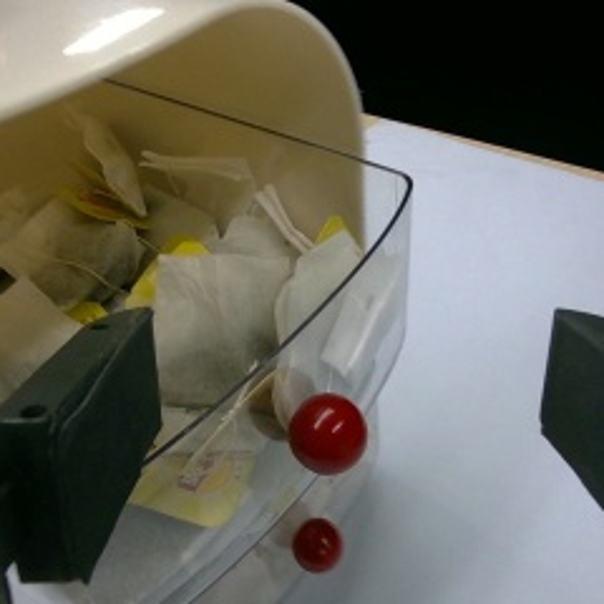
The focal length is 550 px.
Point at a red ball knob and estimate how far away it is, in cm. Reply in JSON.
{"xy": [318, 539], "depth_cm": 17.9}
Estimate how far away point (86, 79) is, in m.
0.08
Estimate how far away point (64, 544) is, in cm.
6.5
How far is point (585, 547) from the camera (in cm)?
22.4
